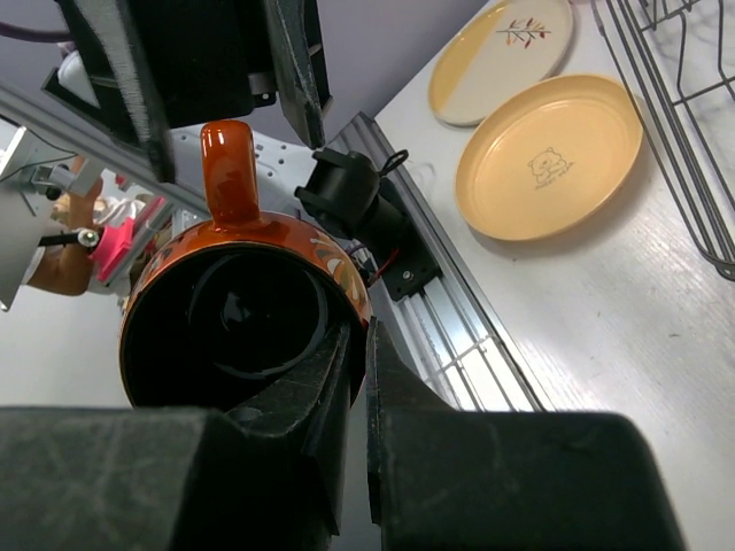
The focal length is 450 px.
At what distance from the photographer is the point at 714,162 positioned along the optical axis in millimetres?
372

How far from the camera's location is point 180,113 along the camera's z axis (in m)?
0.192

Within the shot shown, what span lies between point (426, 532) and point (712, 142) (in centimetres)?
47.1

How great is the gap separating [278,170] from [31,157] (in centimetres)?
58.1

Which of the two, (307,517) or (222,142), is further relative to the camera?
(222,142)

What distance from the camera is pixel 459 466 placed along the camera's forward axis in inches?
1.22

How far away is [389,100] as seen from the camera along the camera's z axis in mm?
784

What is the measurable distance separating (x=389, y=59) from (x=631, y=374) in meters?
0.601

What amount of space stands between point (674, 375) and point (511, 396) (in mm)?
131

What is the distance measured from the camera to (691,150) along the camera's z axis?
38.9 cm

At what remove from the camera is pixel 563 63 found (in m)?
0.527

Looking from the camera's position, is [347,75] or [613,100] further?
[347,75]

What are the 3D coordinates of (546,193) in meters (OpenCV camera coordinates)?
(0.176, -0.083, 0.467)

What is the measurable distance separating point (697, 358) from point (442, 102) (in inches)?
18.16

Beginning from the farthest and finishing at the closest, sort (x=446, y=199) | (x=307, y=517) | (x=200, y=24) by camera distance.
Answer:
(x=446, y=199), (x=200, y=24), (x=307, y=517)

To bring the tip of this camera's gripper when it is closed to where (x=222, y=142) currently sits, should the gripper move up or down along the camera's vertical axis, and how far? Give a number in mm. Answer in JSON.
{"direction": "up", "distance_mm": 53}

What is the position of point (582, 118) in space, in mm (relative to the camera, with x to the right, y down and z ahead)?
(217, -163, 470)

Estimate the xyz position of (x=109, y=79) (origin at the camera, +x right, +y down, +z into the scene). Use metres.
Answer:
(-0.103, -0.075, 0.172)

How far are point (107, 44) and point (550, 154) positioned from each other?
0.445 m

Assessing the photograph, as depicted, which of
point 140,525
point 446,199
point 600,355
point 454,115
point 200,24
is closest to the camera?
point 140,525

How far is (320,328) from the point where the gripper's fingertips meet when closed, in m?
0.023

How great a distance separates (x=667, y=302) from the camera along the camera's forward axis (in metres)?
0.357

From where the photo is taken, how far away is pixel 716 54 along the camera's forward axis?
1.347 ft

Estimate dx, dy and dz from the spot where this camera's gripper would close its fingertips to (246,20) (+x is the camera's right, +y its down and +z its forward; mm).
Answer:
(-50, -125, 39)

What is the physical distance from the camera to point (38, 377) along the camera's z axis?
180.1 cm

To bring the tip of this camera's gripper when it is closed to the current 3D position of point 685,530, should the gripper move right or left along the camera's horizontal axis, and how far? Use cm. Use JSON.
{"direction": "right", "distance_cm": 21.0}
